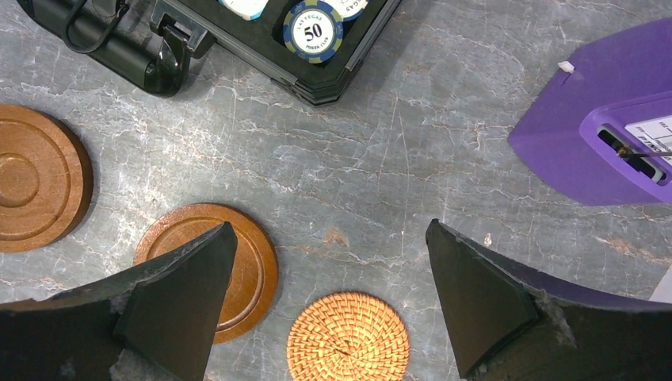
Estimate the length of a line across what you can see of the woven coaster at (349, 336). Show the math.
Physical span ≈ 9.4 cm
Edge pixels: (289, 336), (406, 336)
Span in the image = 406 - 289 = 117 px
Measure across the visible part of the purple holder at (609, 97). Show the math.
Physical span ≈ 12.3 cm
Edge pixels: (590, 44), (590, 204)
Span in the image = 204 - 44 = 160 px
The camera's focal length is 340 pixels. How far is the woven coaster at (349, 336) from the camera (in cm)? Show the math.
Distance from the camera = focal length * physical span / span in the image = 340 * 9.4 / 117 = 27.3 cm
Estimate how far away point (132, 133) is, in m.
0.262
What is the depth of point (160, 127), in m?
0.263
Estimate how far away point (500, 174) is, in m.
0.276
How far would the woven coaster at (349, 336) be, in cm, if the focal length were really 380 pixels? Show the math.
Distance from the camera = focal length * physical span / span in the image = 380 * 9.4 / 117 = 30.5 cm
